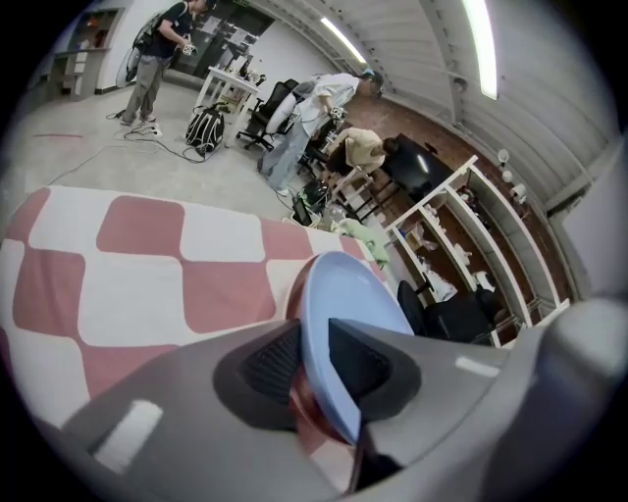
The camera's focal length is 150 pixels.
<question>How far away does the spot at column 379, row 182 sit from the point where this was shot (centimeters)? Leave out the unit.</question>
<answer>248.7</answer>
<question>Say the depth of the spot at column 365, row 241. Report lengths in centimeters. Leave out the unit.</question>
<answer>88.9</answer>
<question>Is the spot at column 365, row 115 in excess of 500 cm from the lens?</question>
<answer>No</answer>
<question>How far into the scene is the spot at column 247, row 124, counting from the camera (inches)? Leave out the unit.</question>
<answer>86.2</answer>
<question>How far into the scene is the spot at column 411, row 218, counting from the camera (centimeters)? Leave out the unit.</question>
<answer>201.8</answer>
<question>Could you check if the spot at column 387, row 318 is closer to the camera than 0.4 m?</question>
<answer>Yes</answer>
